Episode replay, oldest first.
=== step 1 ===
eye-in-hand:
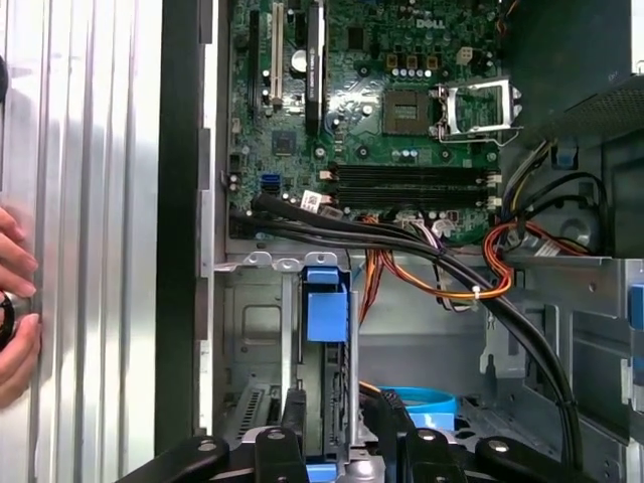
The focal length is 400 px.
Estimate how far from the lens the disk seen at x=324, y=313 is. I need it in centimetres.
21

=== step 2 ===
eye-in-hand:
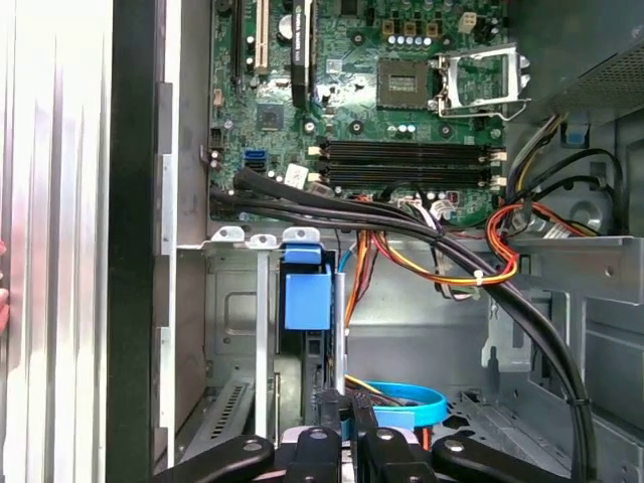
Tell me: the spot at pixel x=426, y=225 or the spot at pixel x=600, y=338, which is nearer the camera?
spot at pixel x=600, y=338

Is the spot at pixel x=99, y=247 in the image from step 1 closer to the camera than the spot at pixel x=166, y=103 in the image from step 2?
Nope.

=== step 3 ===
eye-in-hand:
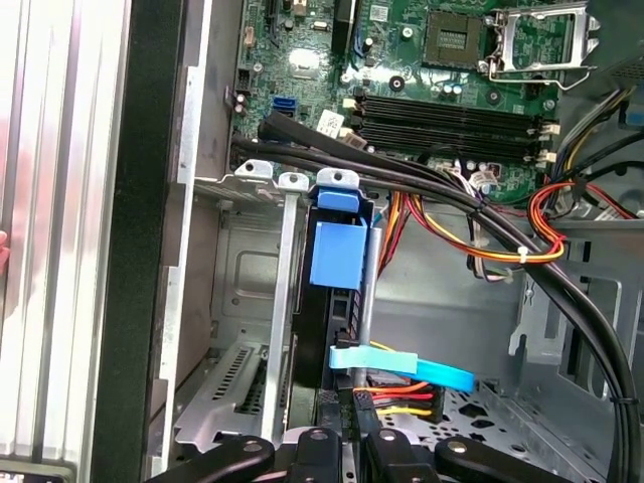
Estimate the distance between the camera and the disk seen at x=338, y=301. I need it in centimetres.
17

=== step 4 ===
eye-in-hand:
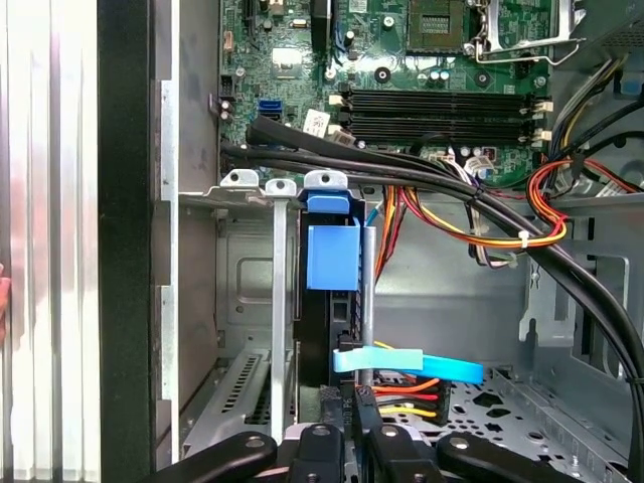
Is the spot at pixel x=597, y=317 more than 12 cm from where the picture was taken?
Yep.

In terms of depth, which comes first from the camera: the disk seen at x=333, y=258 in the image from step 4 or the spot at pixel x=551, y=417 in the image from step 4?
disk seen at x=333, y=258 in the image from step 4

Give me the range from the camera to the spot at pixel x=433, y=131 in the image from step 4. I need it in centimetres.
29

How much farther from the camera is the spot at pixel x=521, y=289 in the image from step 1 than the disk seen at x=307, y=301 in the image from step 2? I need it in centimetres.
14

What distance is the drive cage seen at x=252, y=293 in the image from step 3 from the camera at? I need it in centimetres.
32

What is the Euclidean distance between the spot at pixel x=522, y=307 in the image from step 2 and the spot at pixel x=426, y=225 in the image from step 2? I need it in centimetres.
8

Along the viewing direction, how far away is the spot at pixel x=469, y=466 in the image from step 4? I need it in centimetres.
10

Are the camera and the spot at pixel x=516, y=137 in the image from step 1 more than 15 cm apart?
Yep.

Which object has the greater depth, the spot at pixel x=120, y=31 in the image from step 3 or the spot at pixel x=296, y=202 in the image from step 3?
spot at pixel x=120, y=31 in the image from step 3

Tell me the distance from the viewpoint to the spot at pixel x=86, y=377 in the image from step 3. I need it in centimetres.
32

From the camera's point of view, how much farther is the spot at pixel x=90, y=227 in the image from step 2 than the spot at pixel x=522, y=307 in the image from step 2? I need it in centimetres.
10

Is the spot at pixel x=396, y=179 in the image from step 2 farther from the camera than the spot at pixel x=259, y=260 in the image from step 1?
Yep.

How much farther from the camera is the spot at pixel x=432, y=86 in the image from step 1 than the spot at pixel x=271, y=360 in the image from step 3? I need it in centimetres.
19

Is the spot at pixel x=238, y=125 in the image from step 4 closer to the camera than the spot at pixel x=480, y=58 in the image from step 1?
Yep.

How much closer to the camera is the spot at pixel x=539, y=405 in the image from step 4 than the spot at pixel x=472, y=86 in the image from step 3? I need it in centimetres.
4

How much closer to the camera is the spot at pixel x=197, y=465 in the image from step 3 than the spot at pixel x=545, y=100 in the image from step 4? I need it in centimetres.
18

